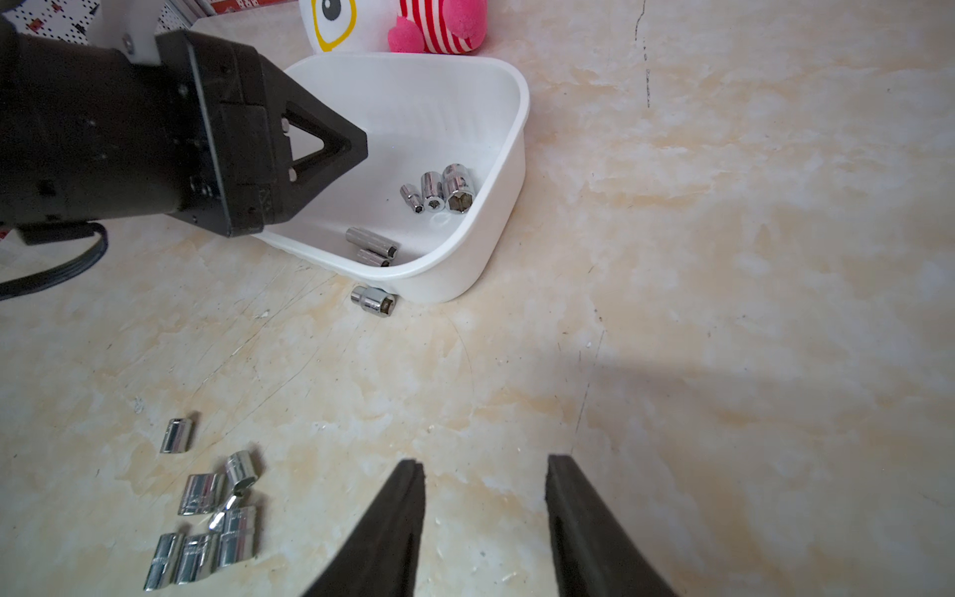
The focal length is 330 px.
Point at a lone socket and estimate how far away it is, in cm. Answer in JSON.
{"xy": [373, 300], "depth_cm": 23.6}
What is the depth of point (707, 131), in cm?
24.4
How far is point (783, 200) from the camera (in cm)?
20.9
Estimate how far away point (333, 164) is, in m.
0.196
